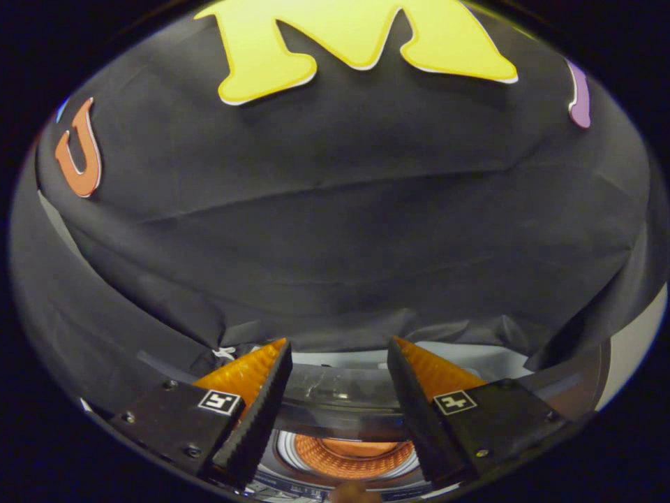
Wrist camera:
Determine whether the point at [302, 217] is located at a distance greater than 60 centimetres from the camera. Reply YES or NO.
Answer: NO
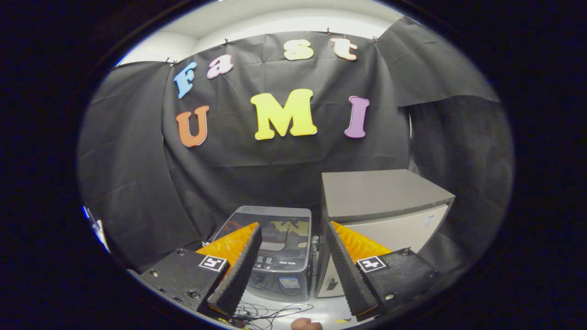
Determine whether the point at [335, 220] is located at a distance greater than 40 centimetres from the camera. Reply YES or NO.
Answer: NO
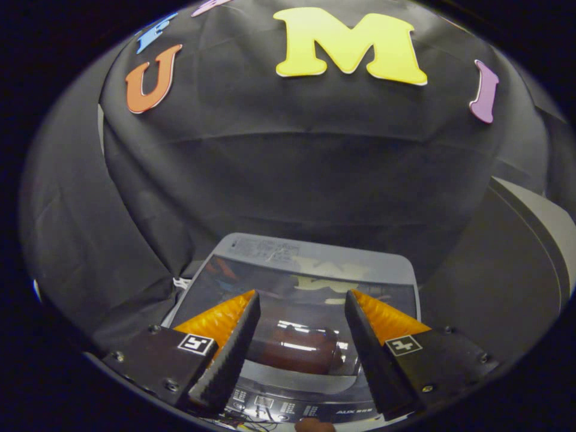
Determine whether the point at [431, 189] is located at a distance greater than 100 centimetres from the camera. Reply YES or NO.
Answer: NO
